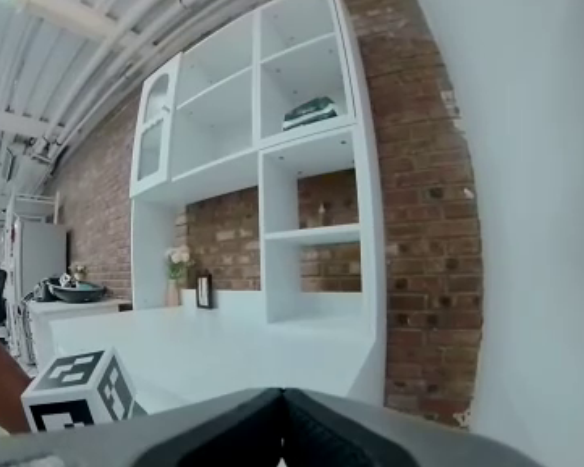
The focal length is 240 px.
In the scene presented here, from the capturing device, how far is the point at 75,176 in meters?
2.322

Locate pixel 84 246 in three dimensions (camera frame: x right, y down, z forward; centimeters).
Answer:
(-205.9, 7.7, 198.6)

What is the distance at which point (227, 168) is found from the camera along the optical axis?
0.830 metres

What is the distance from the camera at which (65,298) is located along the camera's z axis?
1216 mm

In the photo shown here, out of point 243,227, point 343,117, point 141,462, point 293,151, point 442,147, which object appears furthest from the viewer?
point 243,227

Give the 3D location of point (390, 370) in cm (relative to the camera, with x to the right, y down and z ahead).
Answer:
(35.6, 47.8, 75.0)

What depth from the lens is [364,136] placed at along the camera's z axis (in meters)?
0.579

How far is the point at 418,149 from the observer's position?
0.812 m

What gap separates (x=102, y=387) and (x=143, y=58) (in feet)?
7.726

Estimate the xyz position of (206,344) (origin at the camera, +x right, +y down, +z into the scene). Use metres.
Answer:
(-0.199, 0.256, 0.509)

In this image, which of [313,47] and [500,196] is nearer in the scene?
[500,196]

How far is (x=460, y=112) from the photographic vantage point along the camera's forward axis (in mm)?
751

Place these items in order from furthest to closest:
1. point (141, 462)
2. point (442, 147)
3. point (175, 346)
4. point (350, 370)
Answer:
point (442, 147), point (175, 346), point (350, 370), point (141, 462)

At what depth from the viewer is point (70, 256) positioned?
7.178 ft

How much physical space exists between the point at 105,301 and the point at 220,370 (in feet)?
5.193

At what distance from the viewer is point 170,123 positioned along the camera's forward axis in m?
0.918

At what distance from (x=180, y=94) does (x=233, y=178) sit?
19.37 inches

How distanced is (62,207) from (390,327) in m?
3.818

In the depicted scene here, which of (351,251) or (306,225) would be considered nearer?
(351,251)

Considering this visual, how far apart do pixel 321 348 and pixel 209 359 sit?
0.226 metres

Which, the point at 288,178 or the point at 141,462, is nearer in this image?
the point at 141,462

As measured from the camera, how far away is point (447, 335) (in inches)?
27.24

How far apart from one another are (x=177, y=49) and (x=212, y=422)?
7.614ft
